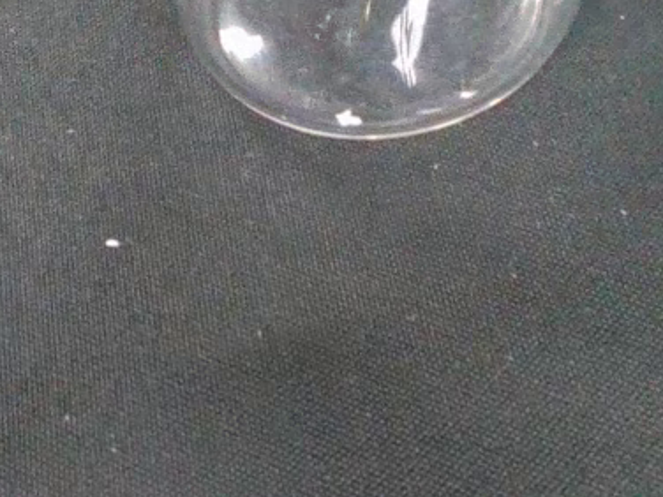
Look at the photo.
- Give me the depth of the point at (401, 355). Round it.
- 14cm.
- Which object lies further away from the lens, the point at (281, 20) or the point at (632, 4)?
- The point at (632, 4).
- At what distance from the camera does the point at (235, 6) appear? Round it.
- 15cm.
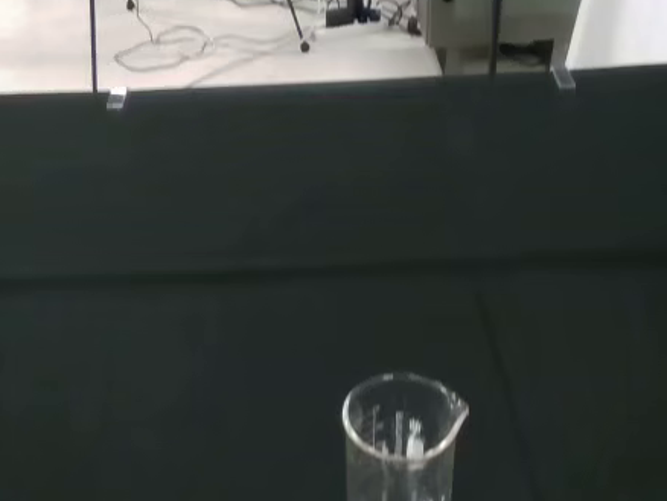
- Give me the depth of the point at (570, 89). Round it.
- 102cm.
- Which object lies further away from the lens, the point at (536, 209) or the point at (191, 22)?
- The point at (191, 22).
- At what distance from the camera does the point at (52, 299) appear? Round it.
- 75cm.
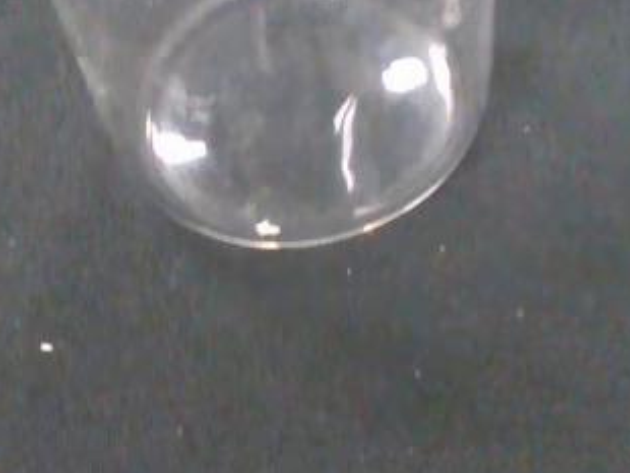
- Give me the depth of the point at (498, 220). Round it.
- 19cm.
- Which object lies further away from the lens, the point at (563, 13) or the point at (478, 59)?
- The point at (563, 13).
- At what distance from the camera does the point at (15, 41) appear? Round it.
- 22cm.
